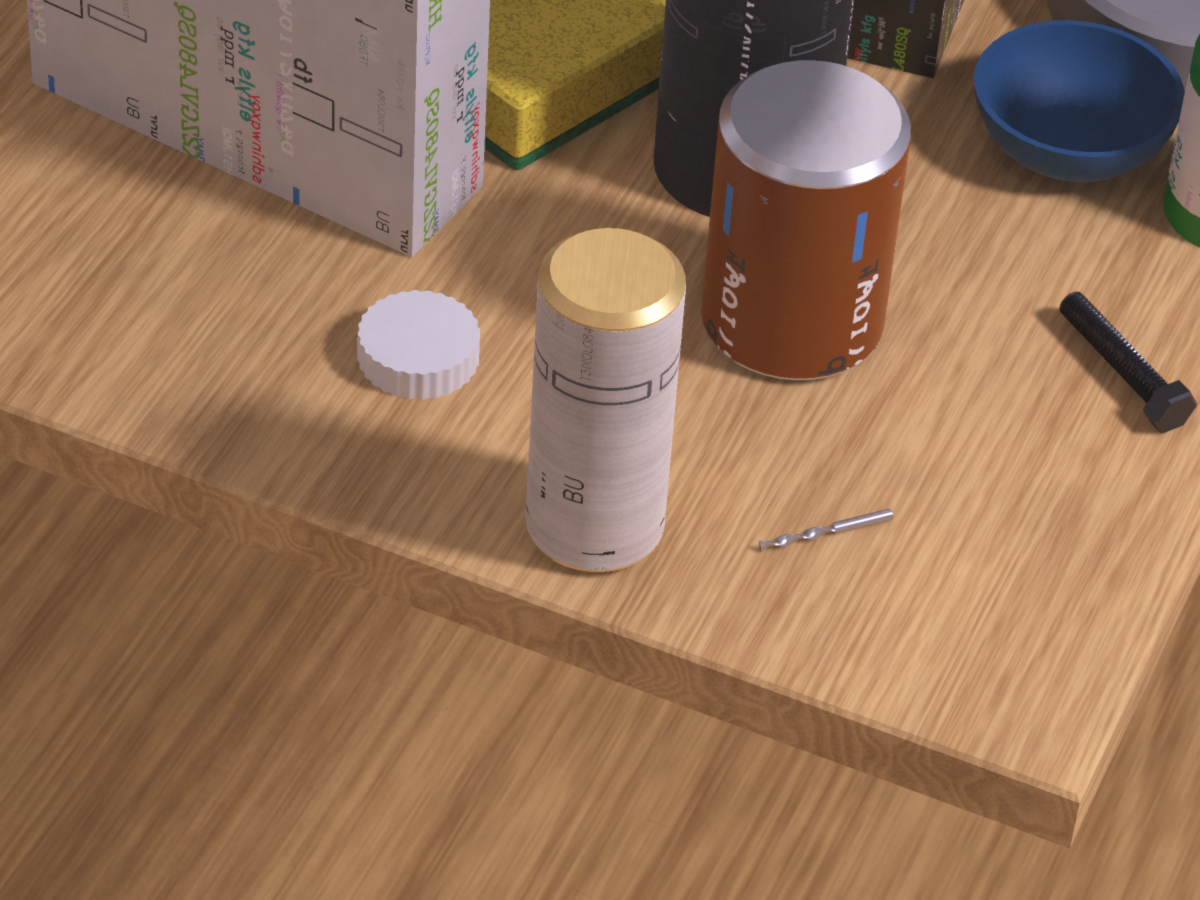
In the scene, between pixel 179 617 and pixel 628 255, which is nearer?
pixel 628 255

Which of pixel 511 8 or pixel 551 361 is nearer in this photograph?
pixel 551 361

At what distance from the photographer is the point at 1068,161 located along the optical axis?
5.338ft

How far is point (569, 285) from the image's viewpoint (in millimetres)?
1403

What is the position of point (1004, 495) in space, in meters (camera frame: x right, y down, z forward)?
(0.157, 0.018, 1.529)

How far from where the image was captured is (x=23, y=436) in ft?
5.060

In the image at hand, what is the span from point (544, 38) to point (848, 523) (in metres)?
0.275

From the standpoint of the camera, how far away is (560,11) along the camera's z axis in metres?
1.667

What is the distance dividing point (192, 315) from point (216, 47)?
110 millimetres

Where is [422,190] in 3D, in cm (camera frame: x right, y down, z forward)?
(-7.2, -10.5, 158.9)

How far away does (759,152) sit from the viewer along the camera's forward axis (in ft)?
4.910

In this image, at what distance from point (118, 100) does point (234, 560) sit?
0.944 m

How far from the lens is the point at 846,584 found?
4.893 feet

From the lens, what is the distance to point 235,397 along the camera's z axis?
1.546 meters

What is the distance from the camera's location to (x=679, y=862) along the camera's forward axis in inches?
94.73

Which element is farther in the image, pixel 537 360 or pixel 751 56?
pixel 751 56

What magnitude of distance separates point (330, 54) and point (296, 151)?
61mm
